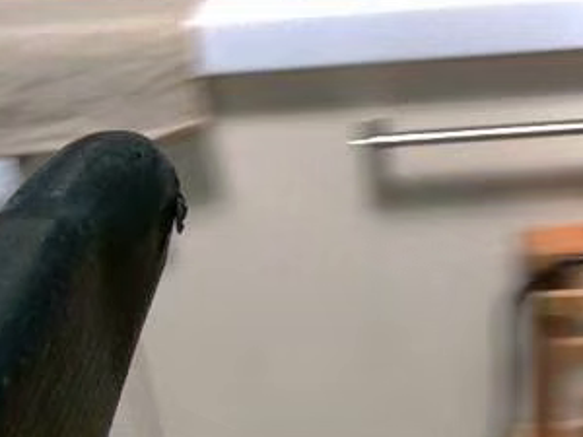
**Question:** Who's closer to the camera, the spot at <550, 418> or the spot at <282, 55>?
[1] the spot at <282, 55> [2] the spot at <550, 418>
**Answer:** 1

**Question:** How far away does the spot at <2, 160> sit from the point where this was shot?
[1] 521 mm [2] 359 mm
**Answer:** 1

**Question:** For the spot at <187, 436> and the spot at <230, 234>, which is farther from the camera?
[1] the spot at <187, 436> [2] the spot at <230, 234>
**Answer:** 1

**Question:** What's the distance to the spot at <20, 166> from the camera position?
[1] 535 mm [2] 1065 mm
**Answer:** 1

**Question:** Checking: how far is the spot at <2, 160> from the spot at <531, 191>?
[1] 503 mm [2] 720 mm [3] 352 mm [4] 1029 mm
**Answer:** 3

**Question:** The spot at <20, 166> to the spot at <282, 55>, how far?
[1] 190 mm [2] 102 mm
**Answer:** 1

